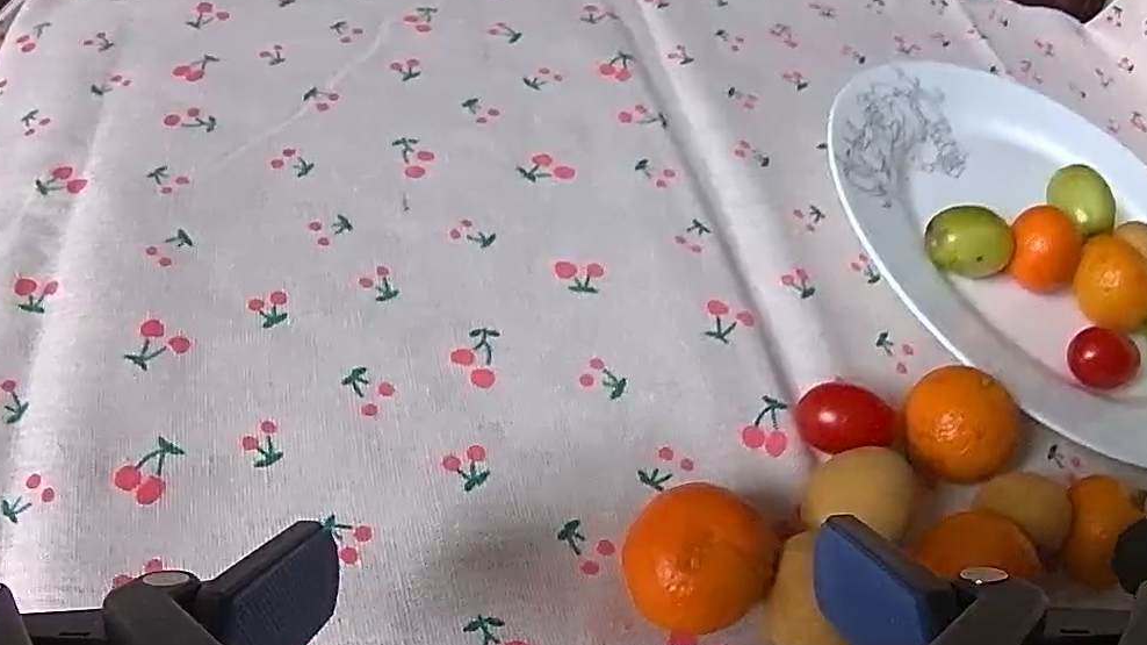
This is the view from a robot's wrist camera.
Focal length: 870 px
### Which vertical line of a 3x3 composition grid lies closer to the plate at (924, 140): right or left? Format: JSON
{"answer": "right"}

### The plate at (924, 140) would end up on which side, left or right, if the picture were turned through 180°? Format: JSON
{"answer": "left"}

